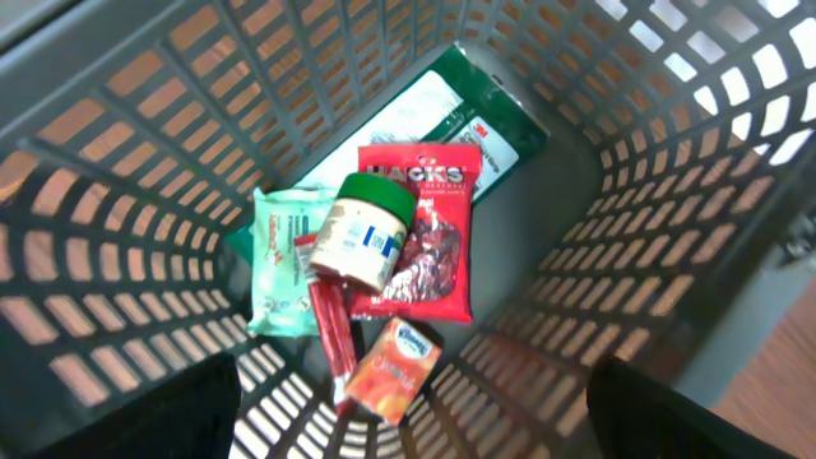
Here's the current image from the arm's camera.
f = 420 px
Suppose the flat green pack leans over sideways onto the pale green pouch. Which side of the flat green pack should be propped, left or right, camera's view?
left
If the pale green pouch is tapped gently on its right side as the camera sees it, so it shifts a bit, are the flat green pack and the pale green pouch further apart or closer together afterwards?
further apart
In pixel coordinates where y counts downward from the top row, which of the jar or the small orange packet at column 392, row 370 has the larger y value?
the small orange packet
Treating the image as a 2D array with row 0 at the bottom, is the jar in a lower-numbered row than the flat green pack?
yes
